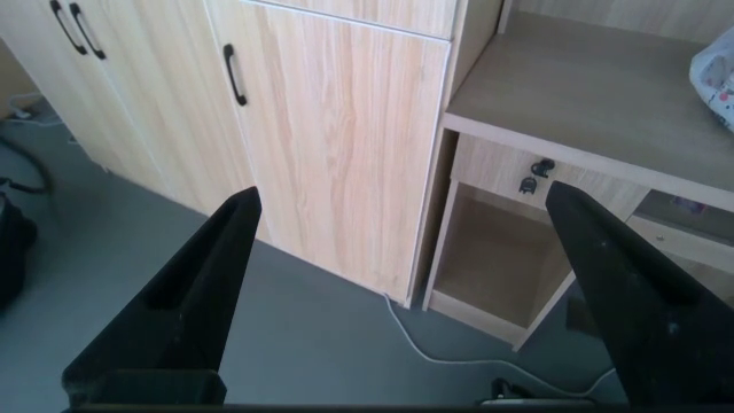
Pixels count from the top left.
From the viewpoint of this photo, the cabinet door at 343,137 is 71.7 centimetres away.
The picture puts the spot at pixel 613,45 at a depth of 74.2 centimetres.
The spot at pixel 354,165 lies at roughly 75.9 centimetres from the camera.
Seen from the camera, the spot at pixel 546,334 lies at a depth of 106.4 centimetres.
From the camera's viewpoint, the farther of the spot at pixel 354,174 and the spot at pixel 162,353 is the spot at pixel 354,174.
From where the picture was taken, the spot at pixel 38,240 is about 122.8 centimetres away.
